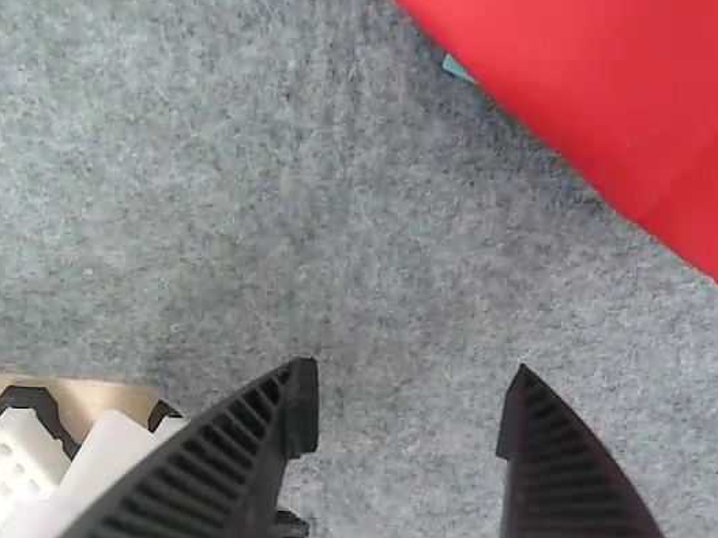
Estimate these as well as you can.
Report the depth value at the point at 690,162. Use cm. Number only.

13.8

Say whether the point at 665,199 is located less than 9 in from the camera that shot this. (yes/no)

yes

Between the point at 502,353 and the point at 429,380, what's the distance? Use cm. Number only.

2.8

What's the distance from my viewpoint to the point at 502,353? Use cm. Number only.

22.1

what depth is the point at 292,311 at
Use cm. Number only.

21.3

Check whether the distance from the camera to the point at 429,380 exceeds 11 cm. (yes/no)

yes

